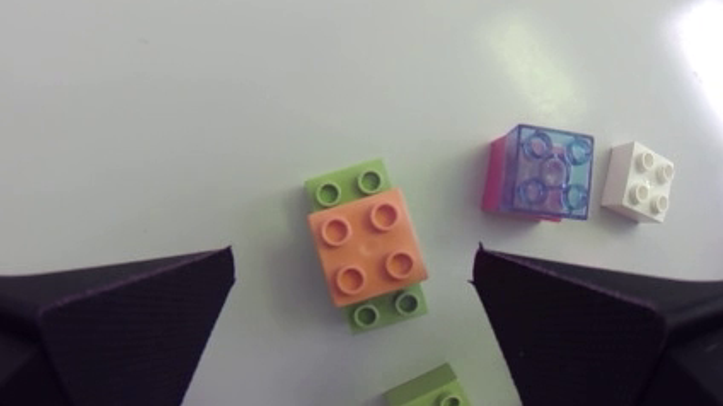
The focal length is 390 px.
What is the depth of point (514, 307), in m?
0.08
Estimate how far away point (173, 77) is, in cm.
16.9
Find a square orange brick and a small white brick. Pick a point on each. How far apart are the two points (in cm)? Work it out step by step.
Square orange brick: pixel (362, 231), depth ≈ 12.5 cm
Small white brick: pixel (643, 171), depth ≈ 14.2 cm
Difference across the image ≈ 13.4 cm
Depth difference = 14.2 − 12.5 = 1.7 cm
Straight-line distance = √(difference across the image² + depth difference²) = √(13.4² + 1.7²) = 13.5 cm
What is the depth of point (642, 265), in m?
0.16
